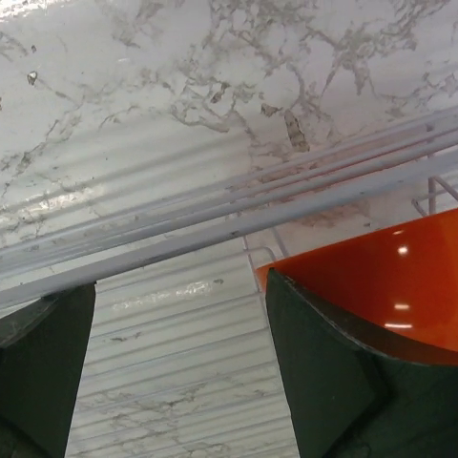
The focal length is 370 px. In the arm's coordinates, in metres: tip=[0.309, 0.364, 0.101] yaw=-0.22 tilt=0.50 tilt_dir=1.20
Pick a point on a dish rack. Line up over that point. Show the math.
Dish rack: at (182, 382)
Where the gripper would land: (168, 212)
Offset right in the image ≈ 0.009 m
Offset up in the image ≈ -0.139 m
Image right, in the arm's axes = (cos(yaw), sin(yaw)) = (cos(-0.22), sin(-0.22)) = (0.976, -0.218)
Image up, in the arm's axes = (-sin(yaw), cos(yaw)) = (0.218, 0.976)
Move = offset right × image right + offset up × image up = 0.009 × (0.976, -0.218) + (-0.139) × (0.218, 0.976) = (-0.022, -0.138) m
New position = tip + move = (0.309, 0.364) + (-0.022, -0.138) = (0.287, 0.226) m
Distance to move = √((-0.022)² + (-0.138)²) = 0.140 m
Lined up before moving (within 0.02 m)? 0.140 ≥ 0.02, so no
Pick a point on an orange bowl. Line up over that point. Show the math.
Orange bowl: at (416, 277)
Where the gripper would land: (168, 212)
Offset right in the image ≈ 0.083 m
Offset up in the image ≈ 0.009 m, ignoring height (the point only appears below the landing spot because of the viewpoint)
Image right, in the arm's axes = (cos(yaw), sin(yaw)) = (cos(-0.22), sin(-0.22)) = (0.976, -0.218)
Image up, in the arm's axes = (-sin(yaw), cos(yaw)) = (0.218, 0.976)
Move = offset right × image right + offset up × image up = 0.083 × (0.976, -0.218) + 0.009 × (0.218, 0.976) = (0.083, -0.009) m
New position = tip + move = (0.309, 0.364) + (0.083, -0.009) = (0.392, 0.355) m
Distance to move = √(0.083² + (-0.009)²) = 0.083 m
Lined up before moving (within 0.02 m)? 0.083 ≥ 0.02, so no
